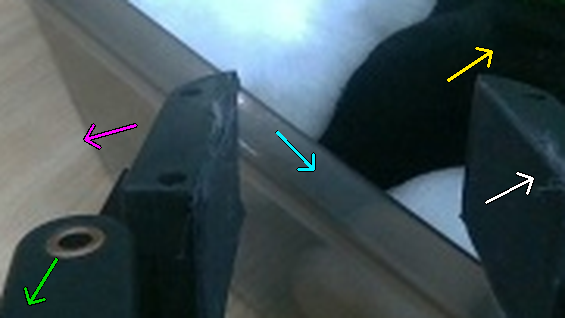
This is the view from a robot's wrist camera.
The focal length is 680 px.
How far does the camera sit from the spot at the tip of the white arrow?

7.6 cm.

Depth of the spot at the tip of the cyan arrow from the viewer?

11.4 cm.

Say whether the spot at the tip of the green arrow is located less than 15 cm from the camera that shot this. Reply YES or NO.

YES.

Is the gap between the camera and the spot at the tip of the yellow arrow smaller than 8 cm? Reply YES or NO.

NO.

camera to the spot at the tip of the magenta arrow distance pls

26.4 cm.

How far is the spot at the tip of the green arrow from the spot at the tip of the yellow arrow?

9.9 cm.

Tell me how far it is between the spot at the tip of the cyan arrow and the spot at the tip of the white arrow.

4.4 cm.

